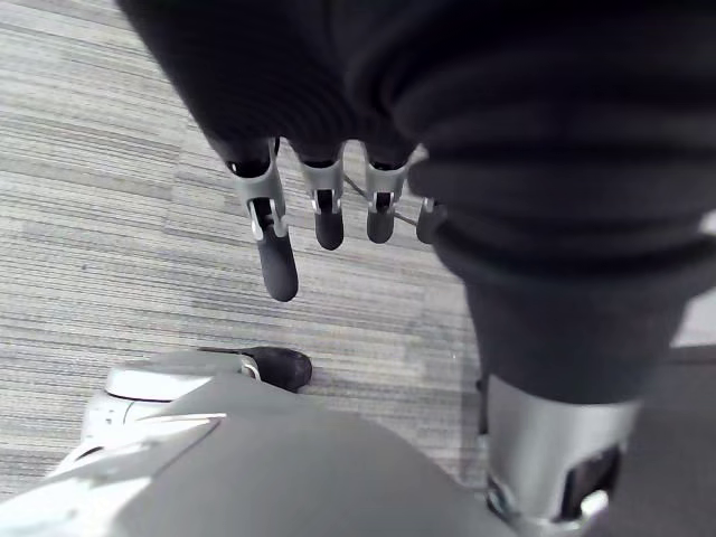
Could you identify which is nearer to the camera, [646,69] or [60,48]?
[646,69]

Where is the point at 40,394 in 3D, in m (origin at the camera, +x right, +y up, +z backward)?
(-0.468, -0.166, -0.480)

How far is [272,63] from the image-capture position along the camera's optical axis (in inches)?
2.66

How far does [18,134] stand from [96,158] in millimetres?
117

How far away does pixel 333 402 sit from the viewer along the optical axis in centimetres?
54.4

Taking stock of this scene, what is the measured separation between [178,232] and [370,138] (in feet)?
1.778

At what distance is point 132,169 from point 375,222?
0.536m

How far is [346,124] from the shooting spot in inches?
3.44

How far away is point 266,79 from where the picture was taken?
72 millimetres

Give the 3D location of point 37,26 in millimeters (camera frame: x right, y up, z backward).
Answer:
(-548, 418, -543)

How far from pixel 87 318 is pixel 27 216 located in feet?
0.580

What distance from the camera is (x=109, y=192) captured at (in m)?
0.529

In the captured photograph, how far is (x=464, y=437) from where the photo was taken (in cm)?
58.4

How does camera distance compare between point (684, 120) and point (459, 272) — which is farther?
point (459, 272)

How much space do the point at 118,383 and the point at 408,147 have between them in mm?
243

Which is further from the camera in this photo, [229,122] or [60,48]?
[60,48]

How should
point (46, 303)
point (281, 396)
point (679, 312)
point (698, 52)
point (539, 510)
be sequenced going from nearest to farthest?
point (698, 52), point (679, 312), point (539, 510), point (281, 396), point (46, 303)

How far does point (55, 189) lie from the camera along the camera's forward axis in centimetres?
51.4

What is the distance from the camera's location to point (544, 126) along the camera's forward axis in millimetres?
50

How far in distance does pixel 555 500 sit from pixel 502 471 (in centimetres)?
1.3

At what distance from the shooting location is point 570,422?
0.070 m

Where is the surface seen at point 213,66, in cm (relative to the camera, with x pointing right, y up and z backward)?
(-3.0, 4.2, -6.6)

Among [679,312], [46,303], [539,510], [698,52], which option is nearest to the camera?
[698,52]
